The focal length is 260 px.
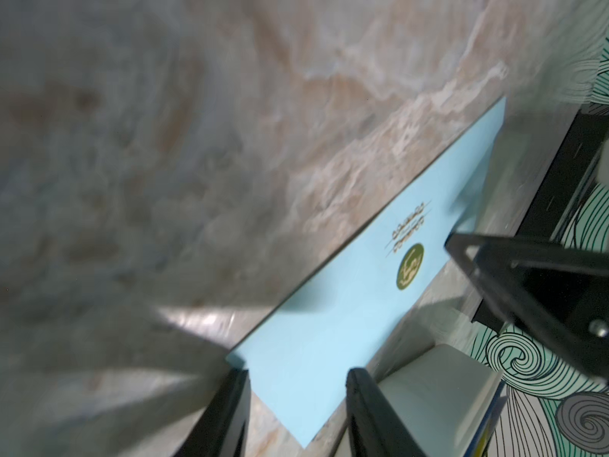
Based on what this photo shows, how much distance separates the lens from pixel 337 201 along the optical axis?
0.10 metres

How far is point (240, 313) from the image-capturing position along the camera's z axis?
8.5 centimetres

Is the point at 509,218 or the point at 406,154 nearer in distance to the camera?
the point at 406,154

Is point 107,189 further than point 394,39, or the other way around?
point 394,39

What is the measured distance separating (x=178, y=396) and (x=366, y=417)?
5.7 centimetres

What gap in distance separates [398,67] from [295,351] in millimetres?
116

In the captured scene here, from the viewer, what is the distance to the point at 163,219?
0.192 ft

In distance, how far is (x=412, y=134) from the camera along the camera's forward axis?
11.7 cm

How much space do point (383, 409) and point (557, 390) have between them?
2.580ft

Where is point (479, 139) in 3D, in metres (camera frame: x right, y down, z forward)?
(0.116, -0.055, 0.175)

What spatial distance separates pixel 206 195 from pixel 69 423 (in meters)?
0.06

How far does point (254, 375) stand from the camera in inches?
4.02

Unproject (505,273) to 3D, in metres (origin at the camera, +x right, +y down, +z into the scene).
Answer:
(0.127, 0.027, 0.165)

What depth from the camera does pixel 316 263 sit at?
0.340 feet

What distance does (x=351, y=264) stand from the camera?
0.12 meters

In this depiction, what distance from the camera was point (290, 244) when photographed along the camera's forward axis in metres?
0.09

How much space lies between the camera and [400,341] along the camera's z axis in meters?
0.22

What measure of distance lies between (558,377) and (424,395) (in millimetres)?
619

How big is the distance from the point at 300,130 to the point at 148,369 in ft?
0.25

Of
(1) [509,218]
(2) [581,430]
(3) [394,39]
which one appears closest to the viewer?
(3) [394,39]

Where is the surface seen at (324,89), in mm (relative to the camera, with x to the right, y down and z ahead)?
(6, -38, 77)

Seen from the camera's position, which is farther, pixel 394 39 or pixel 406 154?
pixel 406 154

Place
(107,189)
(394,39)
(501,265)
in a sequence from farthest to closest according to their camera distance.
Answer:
(501,265) > (394,39) > (107,189)
